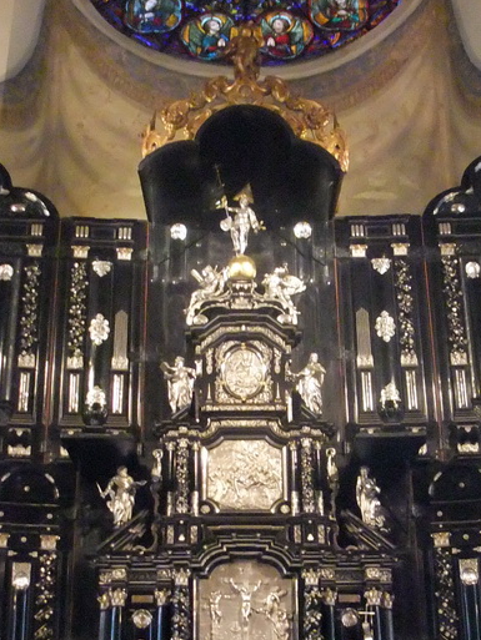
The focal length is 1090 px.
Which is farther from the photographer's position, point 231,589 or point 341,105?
point 341,105

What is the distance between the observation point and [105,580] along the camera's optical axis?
339 inches

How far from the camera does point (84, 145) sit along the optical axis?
1237cm

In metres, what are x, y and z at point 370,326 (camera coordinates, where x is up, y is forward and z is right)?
(-0.06, 9.89, 1.17)

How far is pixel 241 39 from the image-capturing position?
10718mm

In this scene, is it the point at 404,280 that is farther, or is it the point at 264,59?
the point at 264,59

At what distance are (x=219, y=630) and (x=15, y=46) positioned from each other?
6508 millimetres

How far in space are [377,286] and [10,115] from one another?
413 centimetres

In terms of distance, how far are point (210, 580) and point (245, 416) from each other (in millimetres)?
1430

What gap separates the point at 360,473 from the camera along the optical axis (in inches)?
362

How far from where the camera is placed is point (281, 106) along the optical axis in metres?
10.2

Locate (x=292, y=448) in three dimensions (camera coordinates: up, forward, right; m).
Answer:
(-1.08, 9.10, 0.44)

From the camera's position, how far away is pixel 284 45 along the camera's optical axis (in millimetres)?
13071

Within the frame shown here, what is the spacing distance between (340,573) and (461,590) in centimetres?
97

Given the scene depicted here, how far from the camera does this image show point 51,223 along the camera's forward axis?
1026cm

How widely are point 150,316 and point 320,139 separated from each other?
222cm

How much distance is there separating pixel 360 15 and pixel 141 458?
6.40 m

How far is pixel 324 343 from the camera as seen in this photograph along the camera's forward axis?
10.1m

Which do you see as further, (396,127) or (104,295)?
(396,127)

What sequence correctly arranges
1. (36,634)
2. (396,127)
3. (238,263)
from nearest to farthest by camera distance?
(36,634), (238,263), (396,127)

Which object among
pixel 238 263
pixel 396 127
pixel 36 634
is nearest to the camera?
pixel 36 634

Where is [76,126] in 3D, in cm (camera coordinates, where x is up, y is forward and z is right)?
(213, 1241, -181)

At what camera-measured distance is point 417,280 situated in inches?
398
